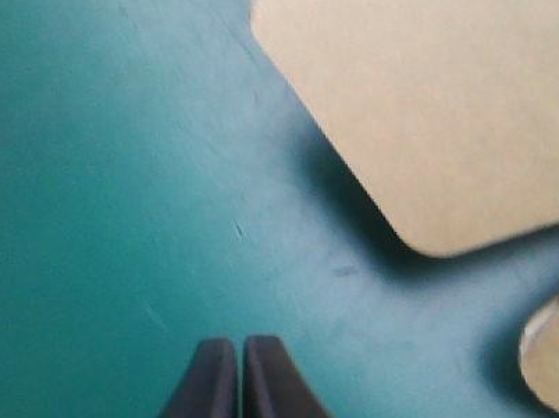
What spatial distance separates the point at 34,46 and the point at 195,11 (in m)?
0.08

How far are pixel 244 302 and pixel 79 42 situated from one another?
0.489ft

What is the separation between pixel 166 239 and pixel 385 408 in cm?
11.8

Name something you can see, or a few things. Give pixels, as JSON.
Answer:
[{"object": "lid", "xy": [490, 61]}]

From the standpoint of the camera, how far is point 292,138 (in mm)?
312

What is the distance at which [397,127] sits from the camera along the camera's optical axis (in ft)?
0.74

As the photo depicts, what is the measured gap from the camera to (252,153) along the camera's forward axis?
31.2cm

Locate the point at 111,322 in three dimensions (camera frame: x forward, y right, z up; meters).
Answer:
(0.298, -0.074, -0.050)

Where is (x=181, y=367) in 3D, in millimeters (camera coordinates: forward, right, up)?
(293, -42, -68)

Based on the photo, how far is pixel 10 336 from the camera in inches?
11.74

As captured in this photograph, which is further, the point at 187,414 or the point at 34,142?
the point at 34,142

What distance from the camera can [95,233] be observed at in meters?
0.31

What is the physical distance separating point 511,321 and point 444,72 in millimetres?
126

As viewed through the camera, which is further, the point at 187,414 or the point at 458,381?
the point at 458,381

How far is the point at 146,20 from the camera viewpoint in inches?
12.93

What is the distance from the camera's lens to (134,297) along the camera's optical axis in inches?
11.80

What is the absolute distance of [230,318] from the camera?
296mm

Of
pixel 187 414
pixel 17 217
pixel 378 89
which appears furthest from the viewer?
pixel 17 217
